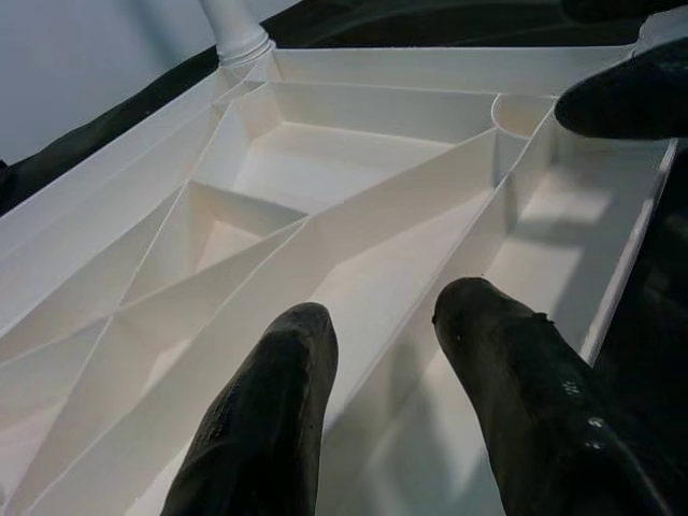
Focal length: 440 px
The surface at [13, 230] is less than 7 inches from camera, true?
Nope

How far does the surface at [326, 281] lie from the point of view of this shot?
7.5 inches

Check whether the distance from the camera to the surface at [315, 255] exceeds 16 inches.
Nope

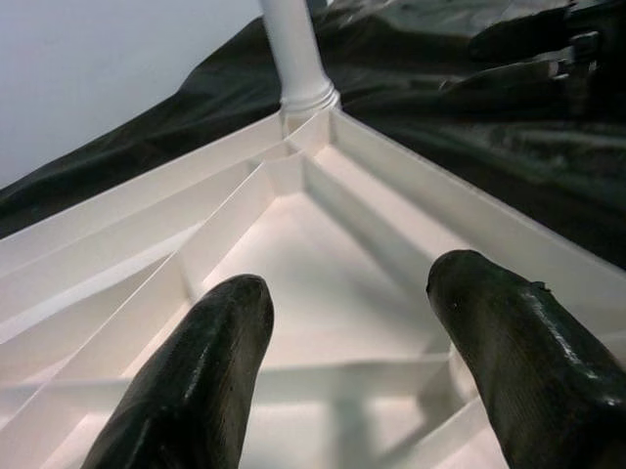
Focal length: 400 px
The surface at [506, 381] is less than 2 inches from camera, true?
Nope

How far does the surface at [241, 244] lie from the point of view of this shot?
11.2 inches

Check whether the distance from the camera to the surface at [184, 165] exceeds 7.3 inches.
Yep

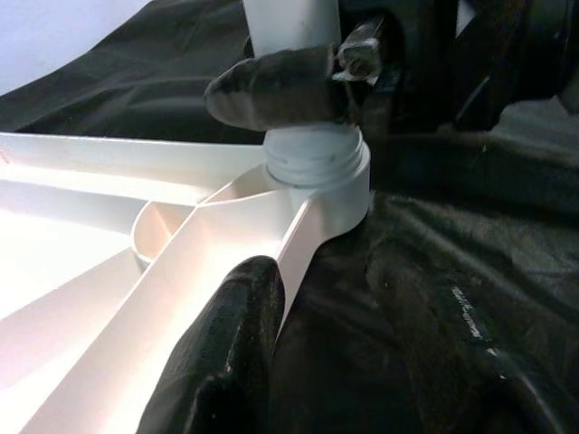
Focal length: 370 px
The surface at [460, 323] is less than 5 inches from camera, true?
Yep

How far does the surface at [128, 67] lie from the point of view of this shot?
17.6 inches

Check whether the distance from the camera to the surface at [308, 334] exceeds 10 inches.
Nope

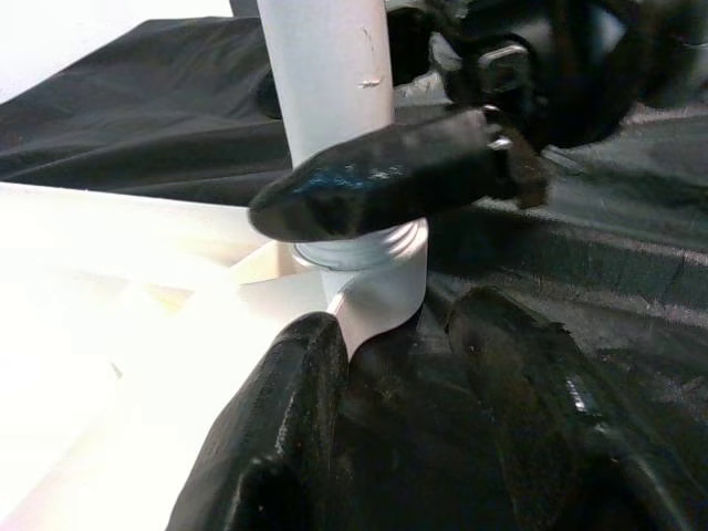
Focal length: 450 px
The surface at [419, 314] is less than 16 inches from camera, true?
Yep

How far does the surface at [367, 312] lie from the point of view of this shot?
6.2 inches

Check whether the distance from the camera to the surface at [316, 170] exceeds 3 inches.
Yep

